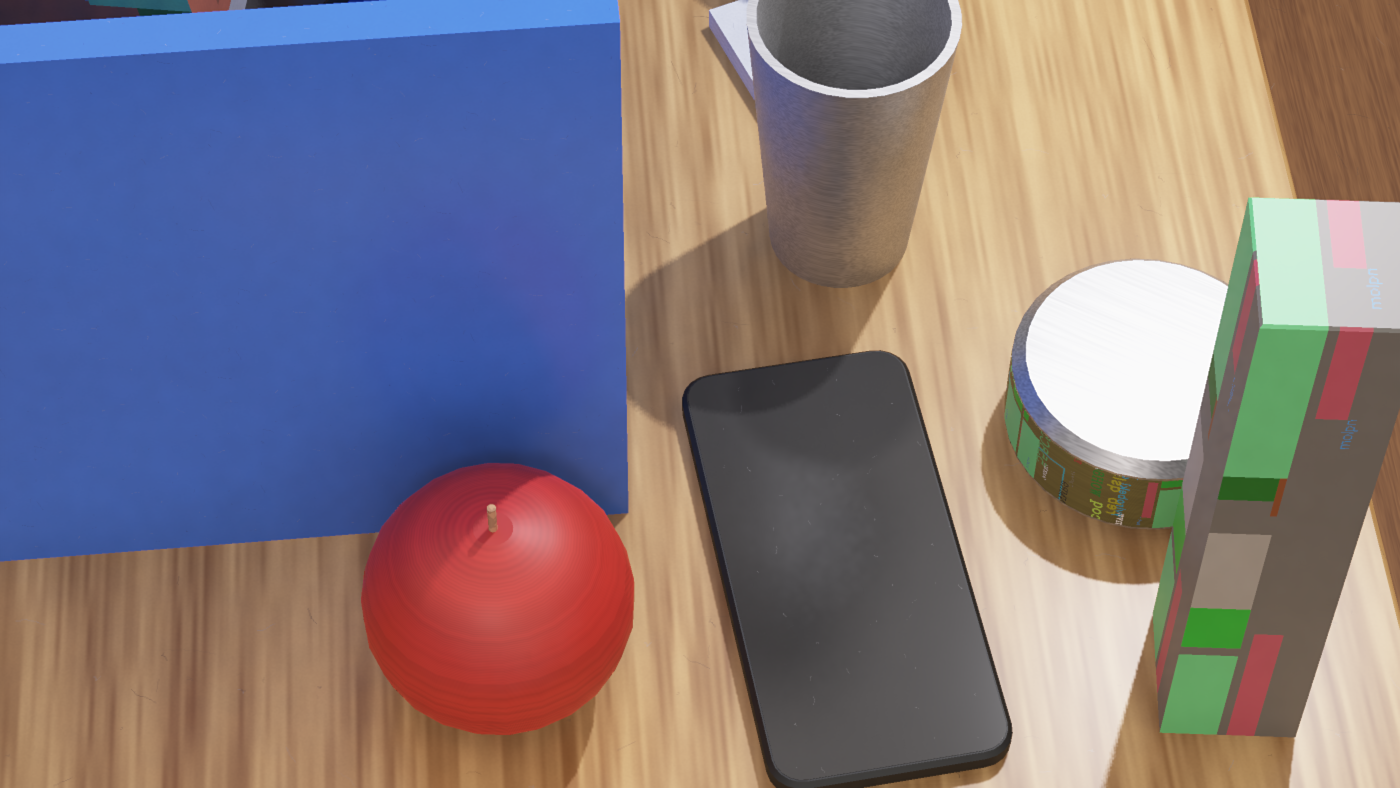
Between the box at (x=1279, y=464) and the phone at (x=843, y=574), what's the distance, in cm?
17.5

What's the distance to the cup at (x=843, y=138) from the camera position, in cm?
95.5

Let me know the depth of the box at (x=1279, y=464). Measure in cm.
81.6

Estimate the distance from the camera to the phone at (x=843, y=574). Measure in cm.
95.0

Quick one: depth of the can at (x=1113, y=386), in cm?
96.0

